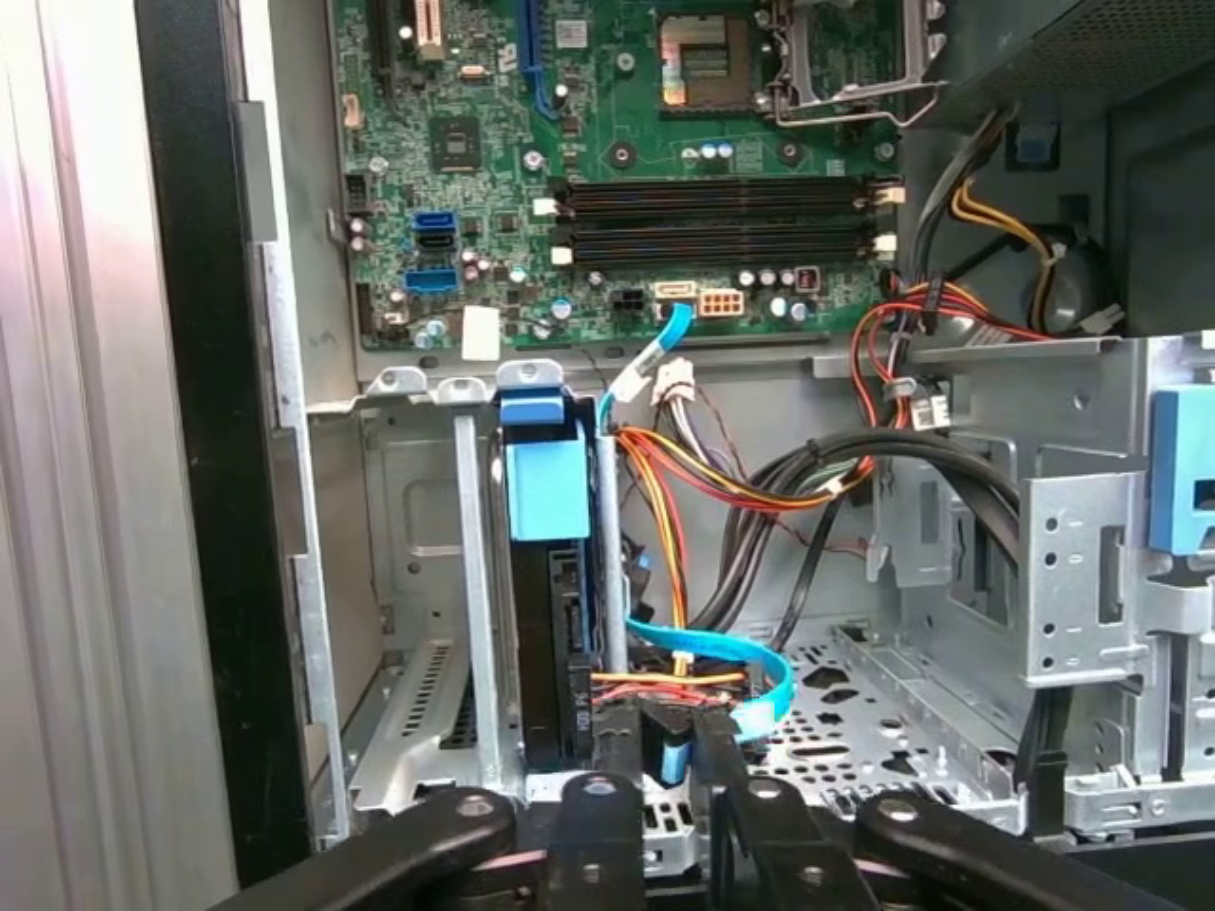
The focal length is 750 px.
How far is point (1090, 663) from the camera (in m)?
0.218
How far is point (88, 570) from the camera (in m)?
0.355
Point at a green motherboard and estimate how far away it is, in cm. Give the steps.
Location: (500, 118)
Opposite edges: (346, 174), (894, 167)
Apparent span = √((894 − 346)² + (174 − 167)²) = 548 px
Physical span ≈ 24.6 cm
Depth = focal length × physical span ÷ apparent span = 750 × 24.6 ÷ 548 = 33.7 cm
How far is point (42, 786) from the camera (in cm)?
36.3
